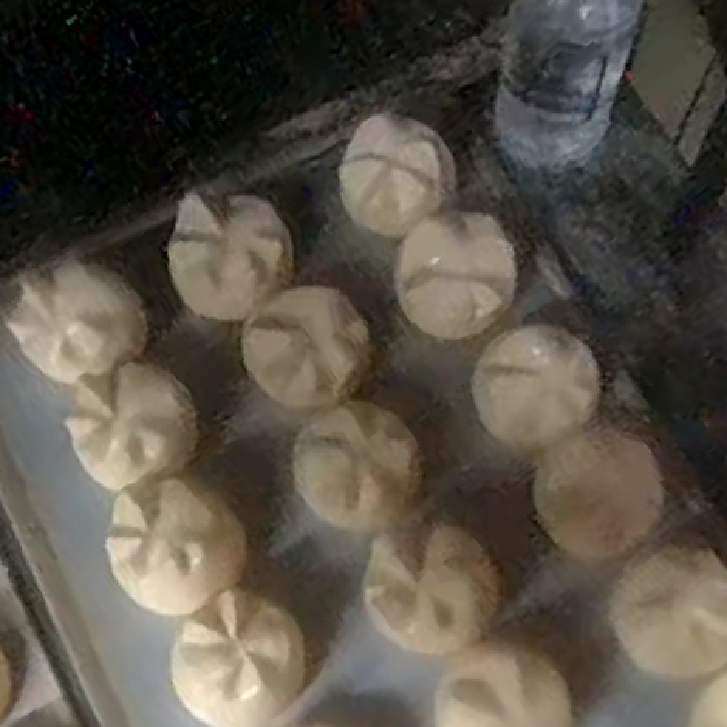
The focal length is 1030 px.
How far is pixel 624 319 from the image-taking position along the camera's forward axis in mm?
592

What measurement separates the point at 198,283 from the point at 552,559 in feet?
0.781

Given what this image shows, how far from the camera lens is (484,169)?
609mm

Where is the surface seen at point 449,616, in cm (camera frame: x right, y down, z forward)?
(4.2, 12.2, 48.5)

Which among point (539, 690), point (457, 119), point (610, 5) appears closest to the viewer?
point (539, 690)

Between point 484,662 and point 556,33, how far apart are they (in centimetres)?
33.2

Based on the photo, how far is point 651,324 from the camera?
0.589 metres

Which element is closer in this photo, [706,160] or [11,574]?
[11,574]

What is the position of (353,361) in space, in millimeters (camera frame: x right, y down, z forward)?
(-5, -1, 543)

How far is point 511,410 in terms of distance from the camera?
52.5cm

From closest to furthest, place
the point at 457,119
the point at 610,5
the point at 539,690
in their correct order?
the point at 539,690
the point at 610,5
the point at 457,119

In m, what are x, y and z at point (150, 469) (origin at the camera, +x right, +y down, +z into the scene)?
(-0.107, 0.054, 0.518)

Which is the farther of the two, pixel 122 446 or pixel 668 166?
pixel 668 166

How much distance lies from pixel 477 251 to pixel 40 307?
231 mm

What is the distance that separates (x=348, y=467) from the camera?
0.503 m

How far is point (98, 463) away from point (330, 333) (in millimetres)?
136

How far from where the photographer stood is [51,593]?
52.8 cm

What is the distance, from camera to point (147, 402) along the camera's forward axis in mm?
517

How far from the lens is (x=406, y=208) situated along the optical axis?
1.885 feet

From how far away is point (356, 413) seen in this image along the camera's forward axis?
509 millimetres

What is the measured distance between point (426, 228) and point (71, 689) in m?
0.305

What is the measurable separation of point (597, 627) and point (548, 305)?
0.591 ft

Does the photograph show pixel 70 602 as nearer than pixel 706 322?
Yes
